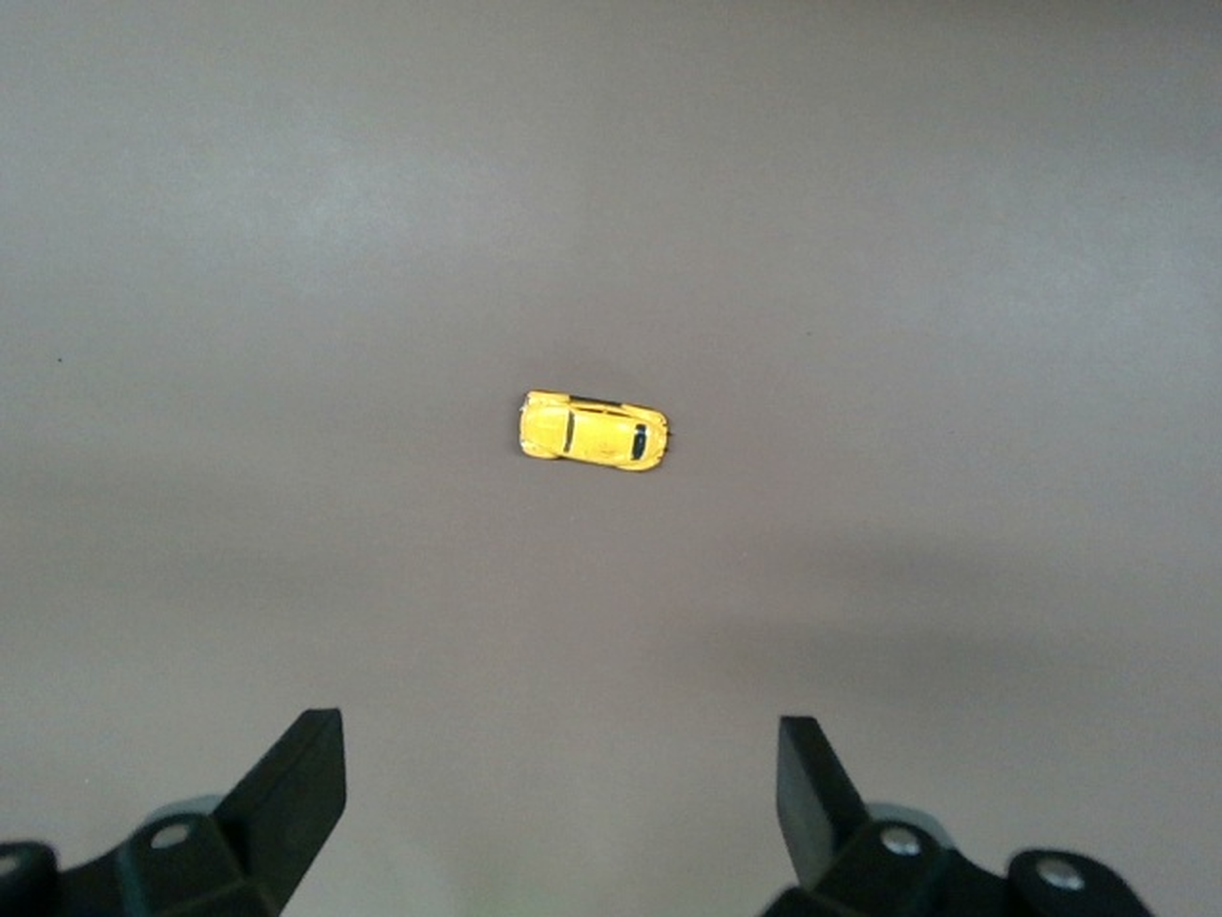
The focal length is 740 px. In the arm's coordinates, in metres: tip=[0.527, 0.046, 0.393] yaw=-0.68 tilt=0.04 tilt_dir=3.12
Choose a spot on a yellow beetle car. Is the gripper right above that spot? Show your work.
Yellow beetle car: pixel (613, 434)
Where the gripper would land: (612, 467)
Gap right in the picture ≈ 0.002 m
Gap up in the picture ≈ 0.028 m
Picture right, in the arm's axes = (cos(yaw), sin(yaw)) = (cos(-0.68), sin(-0.68)) = (0.778, -0.629)
Picture up, in the arm's axes = (-sin(yaw), cos(yaw)) = (0.629, 0.778)
Move = gap right · picture right + gap up · picture up = 0.002 · (0.778, -0.629) + 0.028 · (0.629, 0.778) = (0.019, 0.021) m
Goal = tip + move = (0.527, 0.046) + (0.019, 0.021) = (0.546, 0.067) m
Distance to move = √(0.019² + 0.021²) = 0.028 m
Lined up (within 0.02 m)? 0.028 ≥ 0.02, so no
